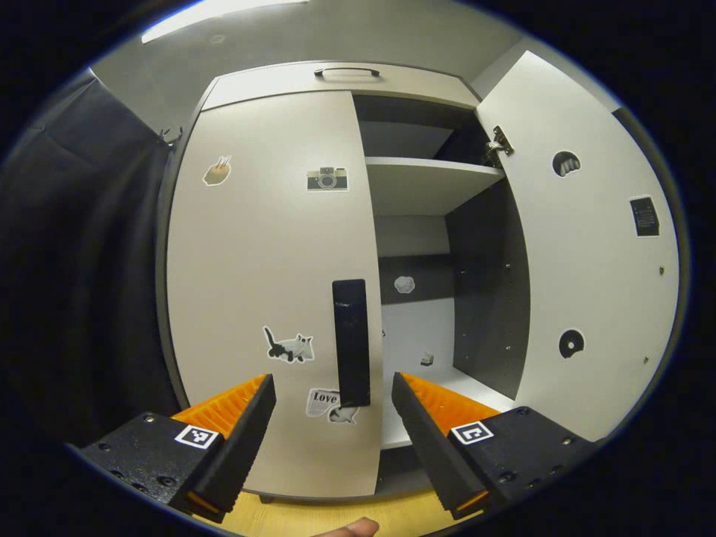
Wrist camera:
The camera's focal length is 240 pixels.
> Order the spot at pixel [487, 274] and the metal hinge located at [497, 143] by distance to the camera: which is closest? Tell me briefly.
The metal hinge located at [497, 143] sits closer.
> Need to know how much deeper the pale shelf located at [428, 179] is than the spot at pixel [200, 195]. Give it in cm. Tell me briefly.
Estimated 13.7 centimeters.
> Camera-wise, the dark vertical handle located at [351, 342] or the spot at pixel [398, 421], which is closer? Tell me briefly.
The dark vertical handle located at [351, 342] is closer to the camera.
